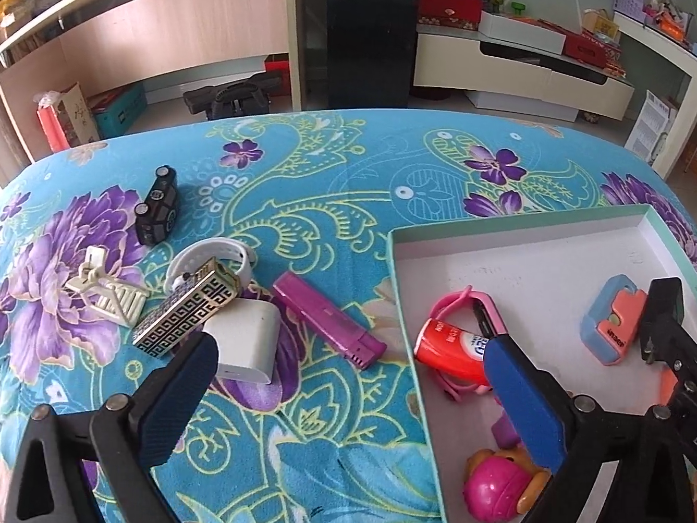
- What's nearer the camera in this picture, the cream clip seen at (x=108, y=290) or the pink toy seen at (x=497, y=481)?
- The pink toy
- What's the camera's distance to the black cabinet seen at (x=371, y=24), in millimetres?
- Roughly 949mm
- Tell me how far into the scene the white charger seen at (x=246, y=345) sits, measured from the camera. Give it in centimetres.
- Roughly 15.6cm
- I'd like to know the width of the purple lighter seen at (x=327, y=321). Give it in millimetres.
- Roughly 20mm
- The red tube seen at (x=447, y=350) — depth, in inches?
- Roughly 5.4in
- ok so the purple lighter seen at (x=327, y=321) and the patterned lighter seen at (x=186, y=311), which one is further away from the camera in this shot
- The purple lighter
